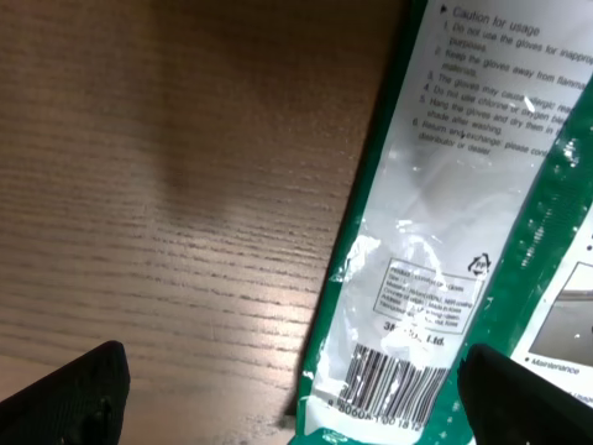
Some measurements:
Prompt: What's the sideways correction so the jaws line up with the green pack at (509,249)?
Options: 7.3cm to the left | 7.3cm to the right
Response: 7.3cm to the right

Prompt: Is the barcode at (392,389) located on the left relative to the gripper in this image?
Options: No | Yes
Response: No

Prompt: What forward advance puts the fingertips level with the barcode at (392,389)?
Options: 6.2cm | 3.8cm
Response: 3.8cm

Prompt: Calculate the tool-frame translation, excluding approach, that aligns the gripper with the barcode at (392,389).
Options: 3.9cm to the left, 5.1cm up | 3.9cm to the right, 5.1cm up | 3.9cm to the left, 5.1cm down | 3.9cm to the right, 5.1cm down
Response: 3.9cm to the right, 5.1cm down

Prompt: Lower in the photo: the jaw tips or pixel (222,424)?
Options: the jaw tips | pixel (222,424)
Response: pixel (222,424)

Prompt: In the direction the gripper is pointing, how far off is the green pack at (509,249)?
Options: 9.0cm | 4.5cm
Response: 4.5cm

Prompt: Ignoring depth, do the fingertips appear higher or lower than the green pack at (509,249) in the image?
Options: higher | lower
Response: lower

